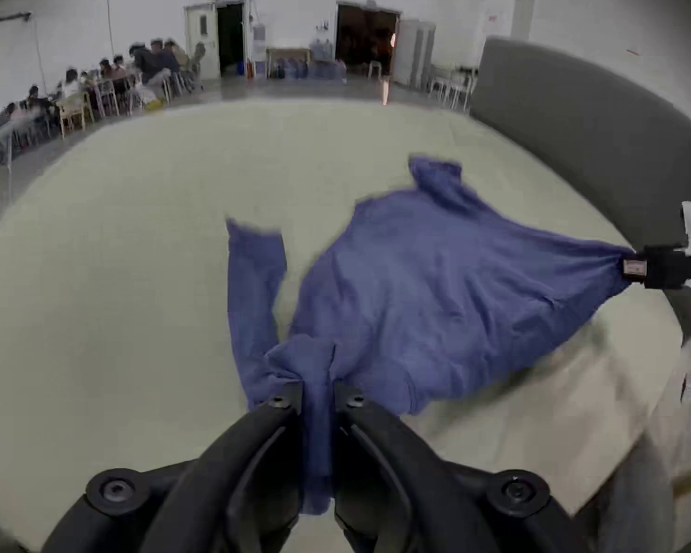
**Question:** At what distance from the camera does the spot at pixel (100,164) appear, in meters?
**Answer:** 0.494 m.

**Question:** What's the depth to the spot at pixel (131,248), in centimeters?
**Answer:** 30.6 cm.

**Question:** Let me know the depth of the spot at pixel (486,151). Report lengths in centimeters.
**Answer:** 78.9 cm.

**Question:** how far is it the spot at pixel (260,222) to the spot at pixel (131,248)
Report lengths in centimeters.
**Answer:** 20.4 cm.

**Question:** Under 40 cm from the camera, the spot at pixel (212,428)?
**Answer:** Yes.

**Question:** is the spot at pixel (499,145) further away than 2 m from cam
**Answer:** No.

